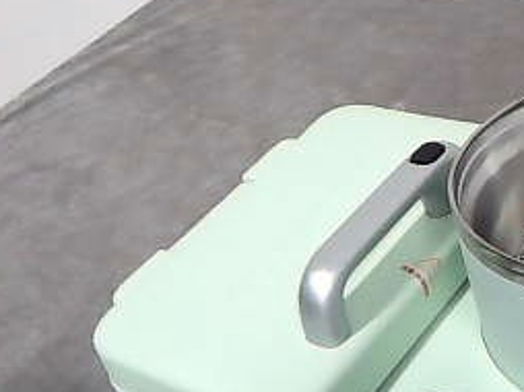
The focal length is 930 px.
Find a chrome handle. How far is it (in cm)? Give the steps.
Location: (419, 178)
Edge pixels: (303, 330), (451, 145)
Size in pixels = sqrt((451 - 303)^2 + (330 - 145)^2) = 237 px
Physical size: about 13.0 cm
Distance = focal length * physical size / size in pixels = 930 * 13.0 / 237 = 51.0 cm
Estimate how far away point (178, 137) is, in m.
0.836
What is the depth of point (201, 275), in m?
0.536
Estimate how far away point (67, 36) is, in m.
1.358
